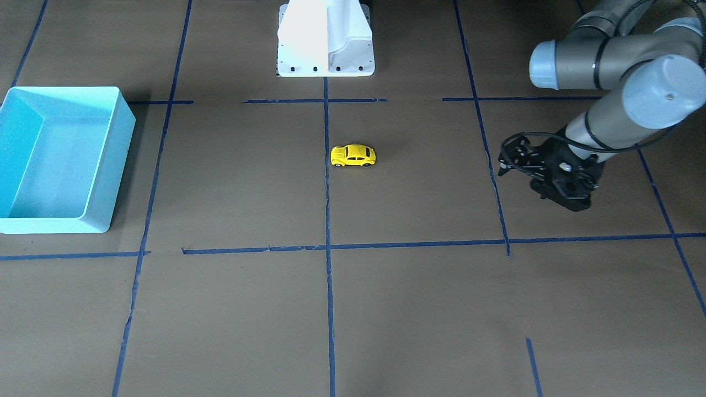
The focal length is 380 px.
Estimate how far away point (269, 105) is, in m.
0.977
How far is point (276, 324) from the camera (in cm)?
76.1
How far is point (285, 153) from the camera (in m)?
0.920
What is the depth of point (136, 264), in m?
0.804
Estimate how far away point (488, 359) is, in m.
0.752
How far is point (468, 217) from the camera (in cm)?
87.9
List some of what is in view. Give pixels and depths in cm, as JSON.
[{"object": "yellow beetle toy car", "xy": [347, 155], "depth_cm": 89.6}]
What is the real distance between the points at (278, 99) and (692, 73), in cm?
81.6
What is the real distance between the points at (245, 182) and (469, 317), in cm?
57.5
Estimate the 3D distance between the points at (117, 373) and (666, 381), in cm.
106.5
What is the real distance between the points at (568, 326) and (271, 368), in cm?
60.7
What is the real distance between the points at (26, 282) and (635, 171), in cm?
140.0
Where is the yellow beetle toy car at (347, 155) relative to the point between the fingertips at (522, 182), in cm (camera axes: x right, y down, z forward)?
-33.9, -7.3, 16.8
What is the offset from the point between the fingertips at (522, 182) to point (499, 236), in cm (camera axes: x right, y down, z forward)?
0.8, 11.6, 13.4
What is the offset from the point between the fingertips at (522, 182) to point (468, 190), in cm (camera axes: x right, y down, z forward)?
-5.0, 1.0, 17.9
